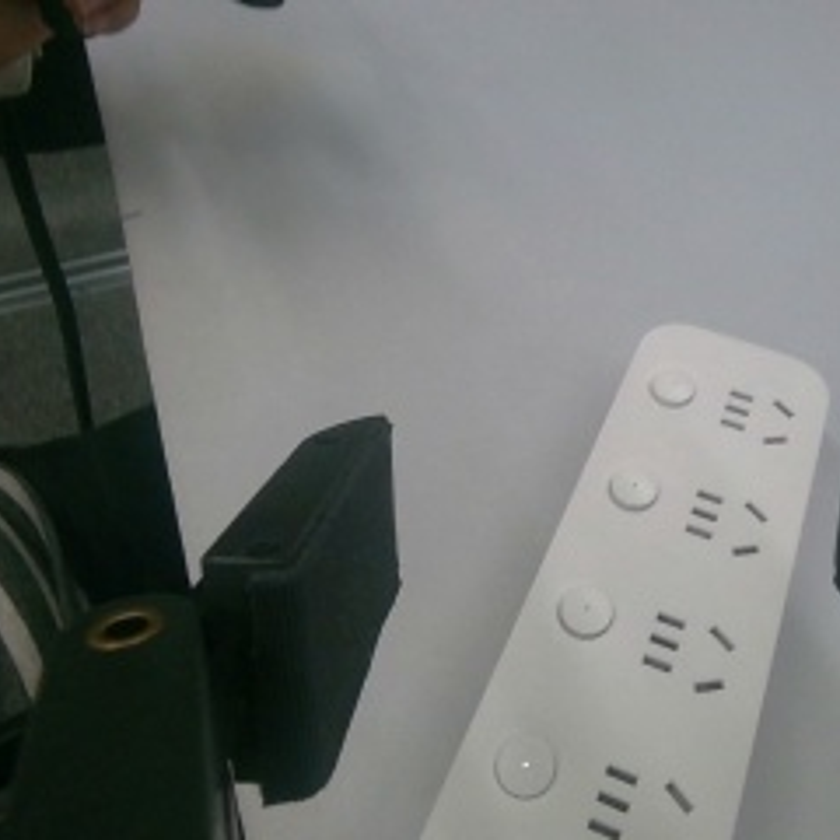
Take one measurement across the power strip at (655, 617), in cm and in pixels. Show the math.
Actual span: about 6.5 cm
Opposite edges: (541, 570), (767, 664)
Span in pixels = sqrt((767 - 541)^2 + (664 - 570)^2) = 245 px
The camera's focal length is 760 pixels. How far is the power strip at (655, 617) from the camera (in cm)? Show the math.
Distance from the camera = focal length * actual span / span in pixels = 760 * 6.5 / 245 = 20.2 cm
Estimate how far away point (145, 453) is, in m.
0.370
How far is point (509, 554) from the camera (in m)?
0.250
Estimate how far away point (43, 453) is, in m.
0.368
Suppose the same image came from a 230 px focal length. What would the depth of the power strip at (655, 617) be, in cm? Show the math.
Distance from the camera = focal length * actual span / span in pixels = 230 * 6.5 / 245 = 6.1 cm
